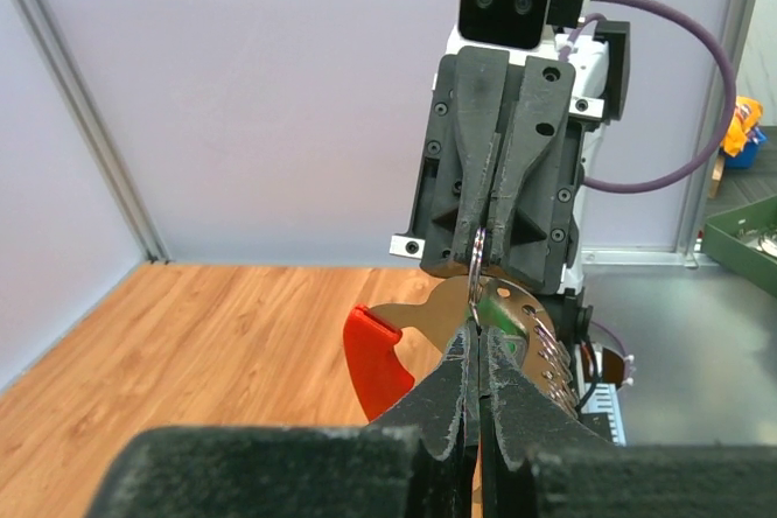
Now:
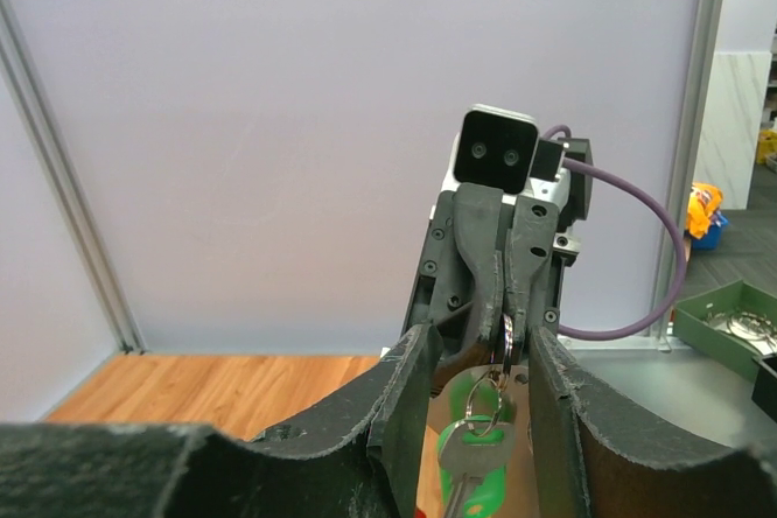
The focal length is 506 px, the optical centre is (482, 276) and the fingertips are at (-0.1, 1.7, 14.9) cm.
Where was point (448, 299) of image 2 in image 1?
[452, 184]
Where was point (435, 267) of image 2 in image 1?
[439, 148]
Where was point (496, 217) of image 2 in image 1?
[500, 89]
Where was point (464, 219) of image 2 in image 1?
[464, 95]
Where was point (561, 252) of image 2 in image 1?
[580, 118]
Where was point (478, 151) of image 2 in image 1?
out of view
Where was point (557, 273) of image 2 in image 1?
[575, 144]
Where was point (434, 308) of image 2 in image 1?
[439, 194]
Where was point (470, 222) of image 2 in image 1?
[470, 97]
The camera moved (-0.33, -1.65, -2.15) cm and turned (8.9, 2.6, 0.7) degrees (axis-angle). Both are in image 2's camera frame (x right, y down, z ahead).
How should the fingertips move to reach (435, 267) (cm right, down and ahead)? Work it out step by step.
Same point in image 1: (439, 148)
Lens distortion: small
Without the rotation = (439, 148) rotated by (-8.9, -2.6, -0.7) degrees = (416, 229)
Parallax in y = 229 − 267 = -38 px
Pixels from centre = 229 − 276 = -47 px
Depth = (focal length × move down − pixels from centre × move ahead) ÷ parallax = (506 × (-1.65) − (-47) × (-2.15)) ÷ (-38) = (-834.9 − 101.05) ÷ (-38) = -935.95 ÷ (-38) = 24.6 cm
Right of the camera = (x − centre x) × depth ÷ focal length = (435 − 482) × 24.6 ÷ 506 = -2.3 cm
Down from the camera = (y − centre y) × depth ÷ focal length = (267 − 276) × 24.6 ÷ 506 = -0.4 cm
From the fingertips = (right, down, depth) − fingertips = (-2.3, -0.4, 24.6) − (-0.1, 1.7, 14.9) = (-2.2, -2.1, 9.7) cm
Between the fingers? no
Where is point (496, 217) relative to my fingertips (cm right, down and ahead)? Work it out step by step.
Same point in image 1: (500, 89)
Lens distortion: small
Without the rotation = (500, 89) rotated by (-8.9, -2.6, -0.7) degrees = (475, 174)
Parallax in y = 174 − 217 = -43 px
Pixels from centre = 174 − 276 = -102 px
Depth = (focal length × move down − pixels from centre × move ahead) ÷ parallax = (506 × (-1.65) − (-102) × (-2.15)) ÷ (-43) = (-834.9 − 219.3) ÷ (-43) = -1054.2 ÷ (-43) = 24.5 cm
Right of the camera = (x − centre x) × depth ÷ focal length = (496 − 482) × 24.5 ÷ 506 = 0.7 cm
Down from the camera = (y − centre y) × depth ÷ focal length = (217 − 276) × 24.5 ÷ 506 = -2.9 cm
From the fingertips = (right, down, depth) − fingertips = (0.7, -2.9, 24.5) − (-0.1, 1.7, 14.9) = (0.8, -4.6, 9.6) cm
Between the fingers? no
